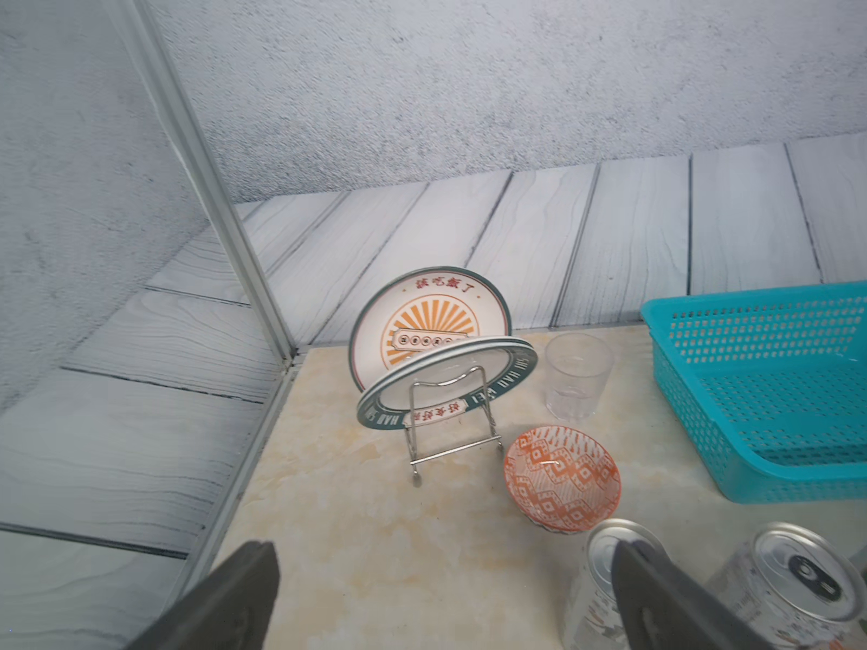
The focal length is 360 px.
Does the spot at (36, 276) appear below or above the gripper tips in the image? above
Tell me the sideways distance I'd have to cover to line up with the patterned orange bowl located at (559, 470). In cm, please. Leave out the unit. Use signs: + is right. 14.6
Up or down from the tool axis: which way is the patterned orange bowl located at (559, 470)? down
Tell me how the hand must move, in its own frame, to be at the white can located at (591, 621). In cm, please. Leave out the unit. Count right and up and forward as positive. [10.7, -18.0, 7.8]
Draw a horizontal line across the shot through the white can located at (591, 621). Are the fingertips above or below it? above
